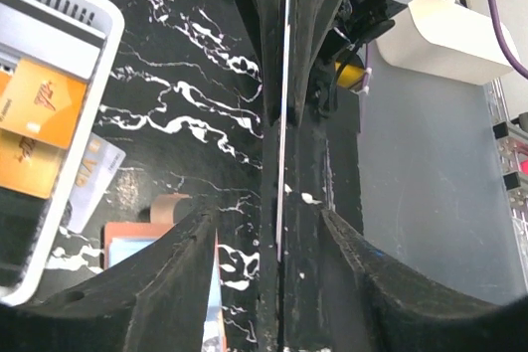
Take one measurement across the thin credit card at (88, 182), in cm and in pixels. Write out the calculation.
Physical size ≈ 8.3 cm
Edges: (66, 228), (109, 143)
Size in the image = √((109 − 66)² + (228 − 143)²) = 95 px
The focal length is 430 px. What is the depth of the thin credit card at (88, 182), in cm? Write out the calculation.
Distance from the camera = focal length × physical size ÷ size in the image = 430 × 8.3 ÷ 95 = 37.6 cm
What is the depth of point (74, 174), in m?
0.319
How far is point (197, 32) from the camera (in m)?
0.491
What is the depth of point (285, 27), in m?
0.153
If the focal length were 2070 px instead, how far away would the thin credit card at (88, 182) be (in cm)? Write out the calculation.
Distance from the camera = focal length × physical size ÷ size in the image = 2070 × 8.3 ÷ 95 = 180.9 cm
